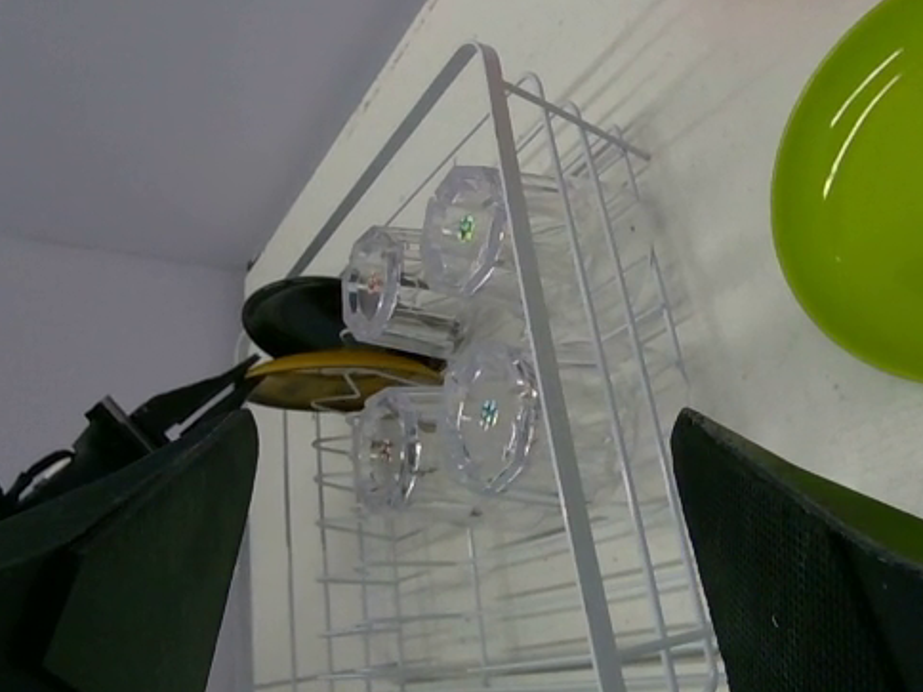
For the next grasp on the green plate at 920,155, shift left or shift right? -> right
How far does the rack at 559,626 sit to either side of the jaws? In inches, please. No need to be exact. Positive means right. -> +2
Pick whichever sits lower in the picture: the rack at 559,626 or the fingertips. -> the rack at 559,626
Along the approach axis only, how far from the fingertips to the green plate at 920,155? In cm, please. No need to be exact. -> 13
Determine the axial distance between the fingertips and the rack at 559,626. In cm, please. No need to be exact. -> 5
